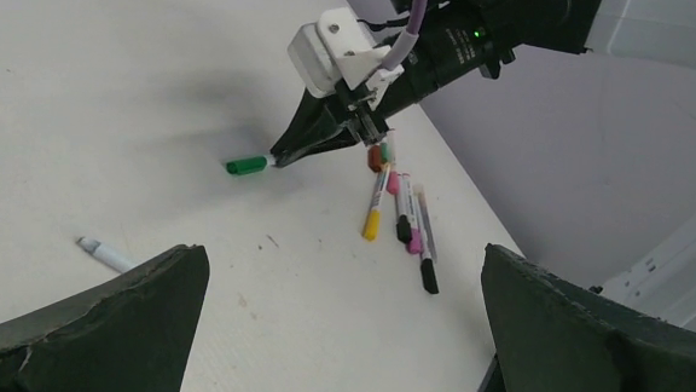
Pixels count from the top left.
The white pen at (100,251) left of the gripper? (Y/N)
Y.

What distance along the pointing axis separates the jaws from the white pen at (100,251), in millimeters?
72

